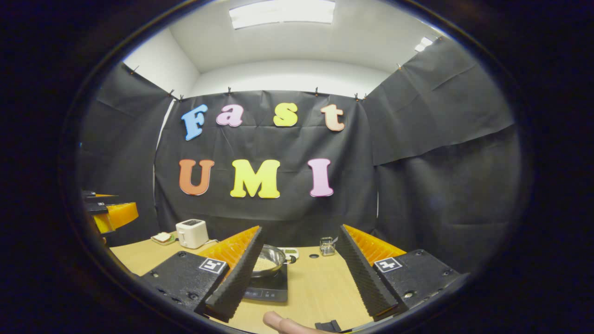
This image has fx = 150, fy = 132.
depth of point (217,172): 1.009 meters
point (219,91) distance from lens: 1.267 meters
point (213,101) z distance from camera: 1.159 meters
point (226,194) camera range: 0.991 meters
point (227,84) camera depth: 1.921 meters
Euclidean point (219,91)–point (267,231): 1.678 meters
